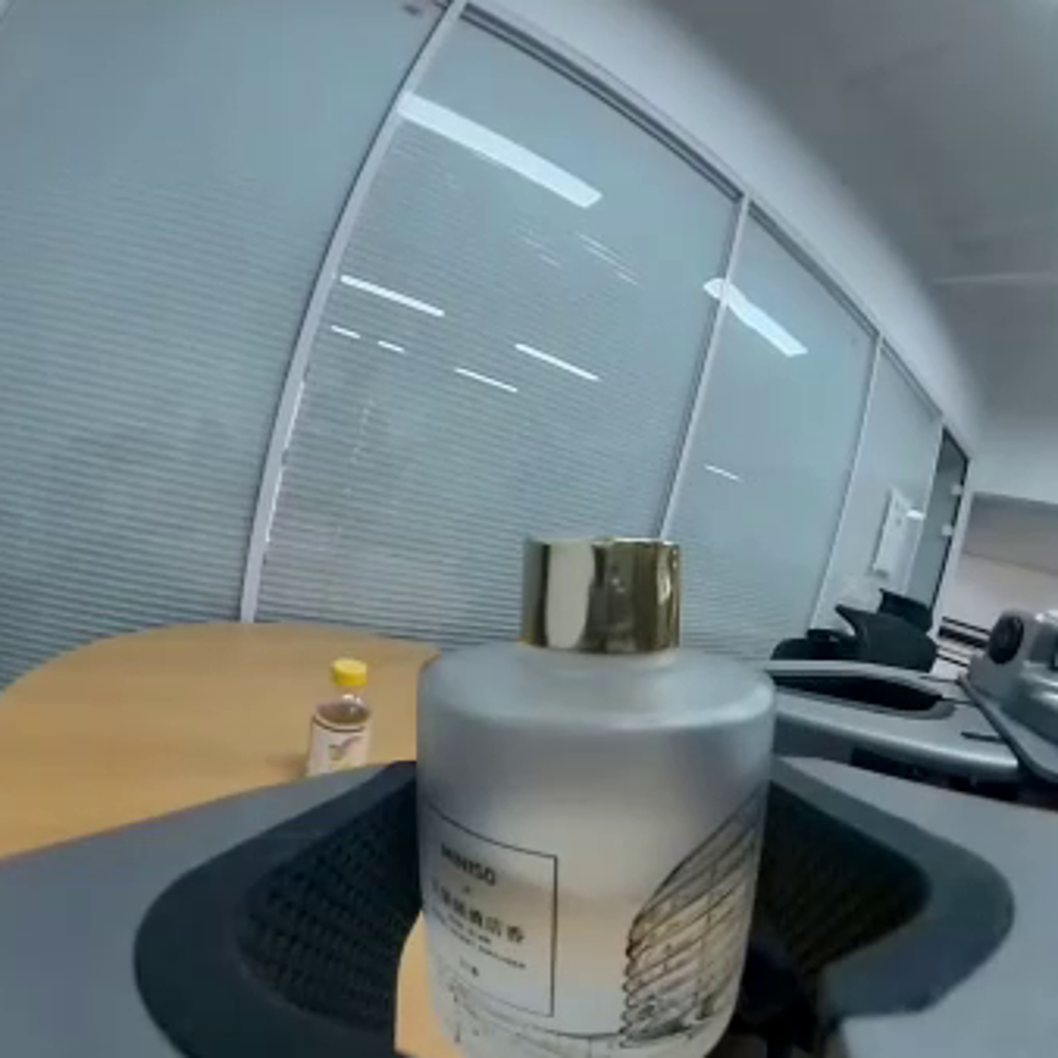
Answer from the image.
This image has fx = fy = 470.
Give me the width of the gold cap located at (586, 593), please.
0.017 metres
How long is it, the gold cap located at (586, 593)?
0.025 metres
